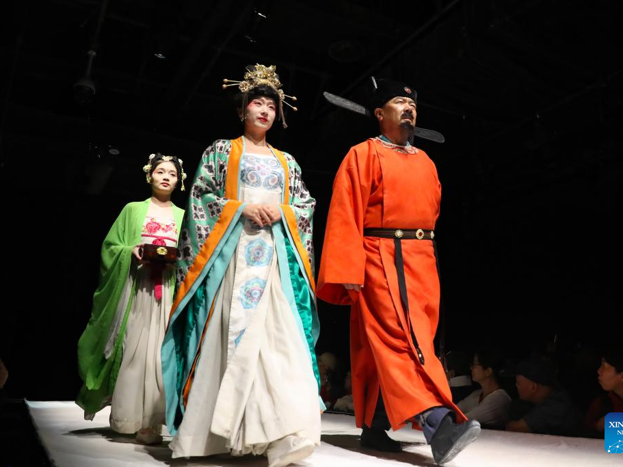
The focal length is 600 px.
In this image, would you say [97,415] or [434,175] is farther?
[97,415]

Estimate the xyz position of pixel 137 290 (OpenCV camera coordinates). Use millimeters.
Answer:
(-1035, 337, 3545)

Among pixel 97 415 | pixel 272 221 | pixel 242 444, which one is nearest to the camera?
pixel 242 444

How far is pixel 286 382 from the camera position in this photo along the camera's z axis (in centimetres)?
240

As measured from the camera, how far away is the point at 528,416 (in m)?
3.84

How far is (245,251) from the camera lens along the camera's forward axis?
2688mm

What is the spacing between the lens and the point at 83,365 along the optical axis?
364 centimetres

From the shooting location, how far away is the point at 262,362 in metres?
2.44

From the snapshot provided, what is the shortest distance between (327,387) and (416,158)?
12.9 ft

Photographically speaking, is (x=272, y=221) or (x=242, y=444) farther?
(x=272, y=221)

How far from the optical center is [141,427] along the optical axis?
3137mm

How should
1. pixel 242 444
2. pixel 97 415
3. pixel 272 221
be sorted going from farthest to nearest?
1. pixel 97 415
2. pixel 272 221
3. pixel 242 444

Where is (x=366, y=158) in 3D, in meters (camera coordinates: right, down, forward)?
(0.27, -0.37, 2.95)

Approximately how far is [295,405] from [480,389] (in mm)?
3305

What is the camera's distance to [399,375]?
8.21ft

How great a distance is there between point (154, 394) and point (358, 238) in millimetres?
1413

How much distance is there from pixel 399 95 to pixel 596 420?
2419 millimetres

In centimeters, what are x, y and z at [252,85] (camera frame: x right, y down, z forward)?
(-30, -75, 304)

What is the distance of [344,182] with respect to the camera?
2899 mm

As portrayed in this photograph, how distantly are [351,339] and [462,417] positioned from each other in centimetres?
73

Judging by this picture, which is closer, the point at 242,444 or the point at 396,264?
the point at 242,444

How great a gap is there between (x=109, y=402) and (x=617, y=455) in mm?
2735

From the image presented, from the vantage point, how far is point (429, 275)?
280 centimetres
